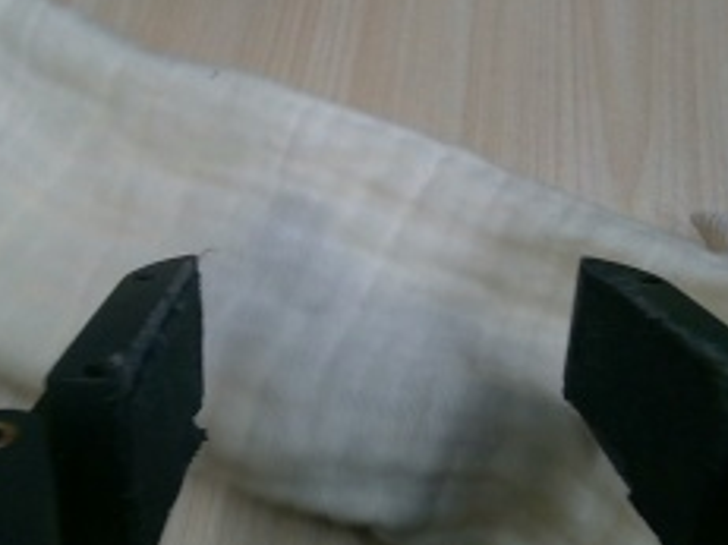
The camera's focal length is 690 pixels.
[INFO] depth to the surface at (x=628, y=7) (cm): 18.7
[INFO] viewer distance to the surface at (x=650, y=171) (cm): 16.4
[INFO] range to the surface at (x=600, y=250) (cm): 15.3
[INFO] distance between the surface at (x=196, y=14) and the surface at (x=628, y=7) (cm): 11.5
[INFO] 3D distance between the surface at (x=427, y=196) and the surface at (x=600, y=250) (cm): 4.0
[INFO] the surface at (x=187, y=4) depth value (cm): 17.1
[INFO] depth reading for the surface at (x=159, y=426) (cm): 7.5
